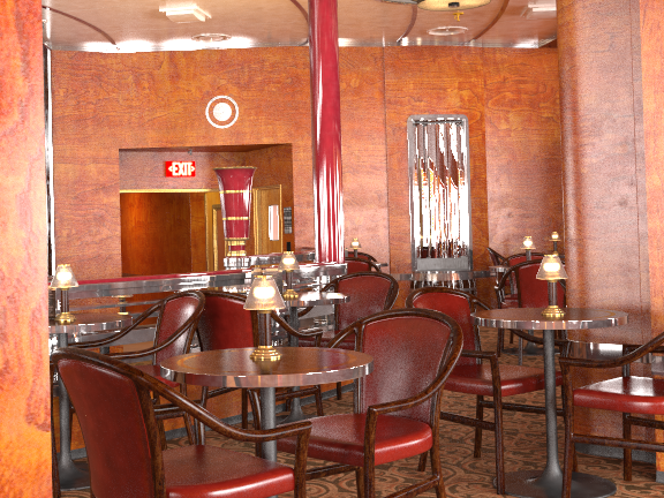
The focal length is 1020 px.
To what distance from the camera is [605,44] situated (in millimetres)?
4865

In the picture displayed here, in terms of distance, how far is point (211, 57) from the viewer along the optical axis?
11518 mm

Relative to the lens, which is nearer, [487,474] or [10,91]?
[10,91]

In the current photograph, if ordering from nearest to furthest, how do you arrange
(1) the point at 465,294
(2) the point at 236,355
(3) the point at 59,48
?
(2) the point at 236,355
(1) the point at 465,294
(3) the point at 59,48

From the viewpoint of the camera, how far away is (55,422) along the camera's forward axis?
492 centimetres

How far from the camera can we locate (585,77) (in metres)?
4.93

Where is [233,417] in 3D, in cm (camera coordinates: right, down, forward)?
(-56, 96, 583)

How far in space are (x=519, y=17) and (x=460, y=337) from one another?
25.8ft

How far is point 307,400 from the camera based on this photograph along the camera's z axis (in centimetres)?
644

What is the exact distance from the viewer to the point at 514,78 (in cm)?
1225

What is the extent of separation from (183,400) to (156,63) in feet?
31.0

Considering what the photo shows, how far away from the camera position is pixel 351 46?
38.4 ft

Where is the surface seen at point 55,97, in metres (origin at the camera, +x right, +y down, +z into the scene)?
(-3.09, -1.69, 11.19)

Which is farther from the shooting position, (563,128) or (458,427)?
(458,427)

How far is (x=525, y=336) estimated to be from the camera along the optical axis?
15.8ft

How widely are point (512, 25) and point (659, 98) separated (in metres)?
6.98

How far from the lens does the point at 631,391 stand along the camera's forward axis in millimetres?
4087

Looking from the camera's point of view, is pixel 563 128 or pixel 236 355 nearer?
pixel 236 355

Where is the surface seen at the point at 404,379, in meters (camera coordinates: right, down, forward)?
(0.25, 0.45, 3.62)

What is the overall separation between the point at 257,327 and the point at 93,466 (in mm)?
2232

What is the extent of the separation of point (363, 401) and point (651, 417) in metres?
1.77

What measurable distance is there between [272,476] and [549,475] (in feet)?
6.32

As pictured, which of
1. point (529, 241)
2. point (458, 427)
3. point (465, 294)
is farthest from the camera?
point (529, 241)
